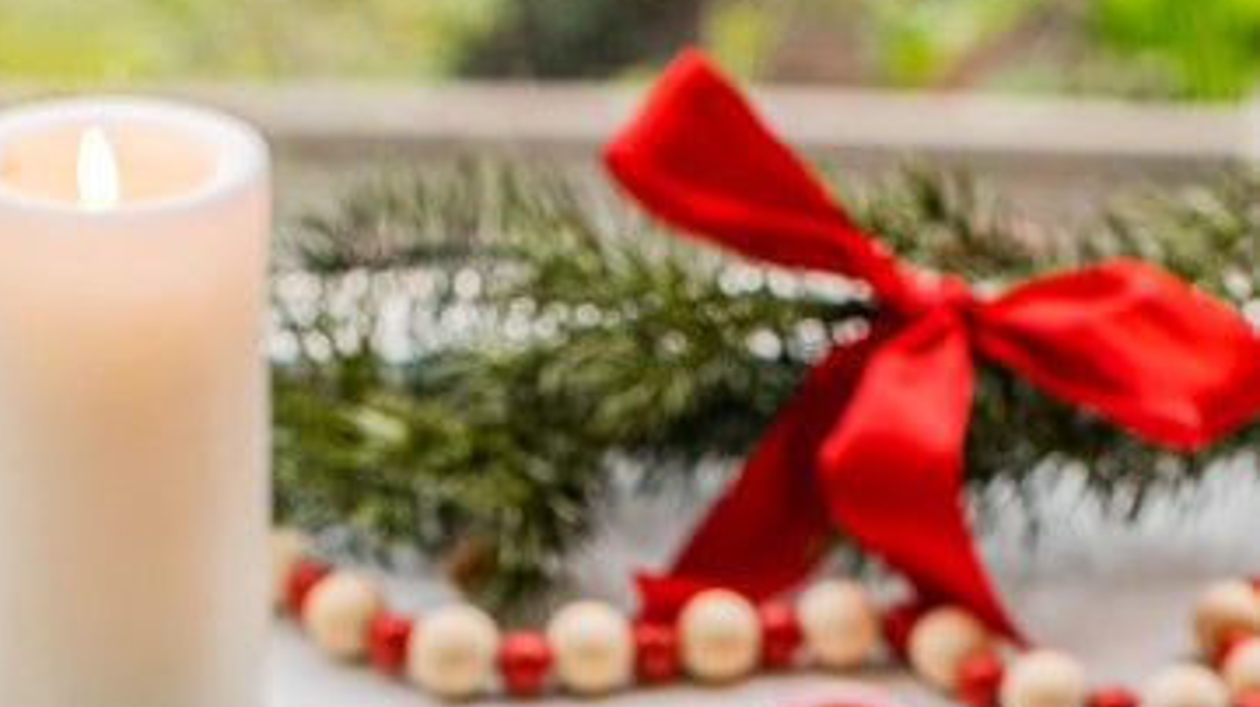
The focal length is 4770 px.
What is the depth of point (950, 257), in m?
1.222
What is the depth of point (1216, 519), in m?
1.281
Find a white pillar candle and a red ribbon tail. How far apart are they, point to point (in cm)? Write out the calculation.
White pillar candle: at (110, 435), depth: about 109.5 cm
Red ribbon tail: at (915, 463), depth: about 116.5 cm
Offset in the image plane: about 19.1 cm
Depth offset = 116.5 - 109.5 = 7.0 cm
Straight-line distance = sqrt(offset in the image plane^2 + depth offset^2) = sqrt(19.1^2 + 7.0^2) = 20.3 cm
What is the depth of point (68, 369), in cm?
108.8
